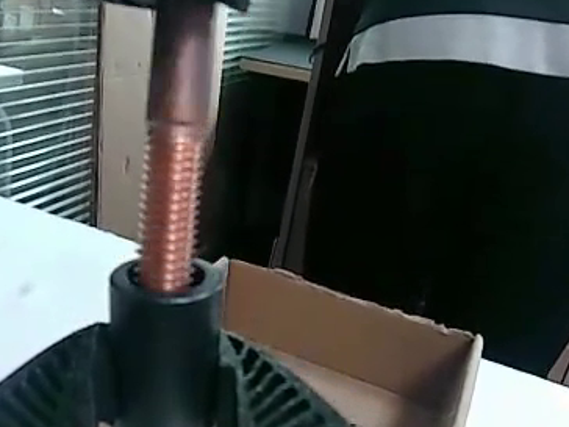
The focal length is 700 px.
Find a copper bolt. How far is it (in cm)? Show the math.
Position in the image: (183, 22)
Edges: (148, 140), (204, 145)
Size in pixels = sqrt((204 - 148)**2 + (145 - 140)**2) = 56 px
Real size ~ 1.0 cm
Distance = focal length * real size / size in pixels = 700 * 1.0 / 56 = 12.5 cm
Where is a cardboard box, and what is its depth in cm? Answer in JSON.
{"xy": [396, 371], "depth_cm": 40.3}
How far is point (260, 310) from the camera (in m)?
0.43
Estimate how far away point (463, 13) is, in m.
0.69
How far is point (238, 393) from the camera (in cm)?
11.9
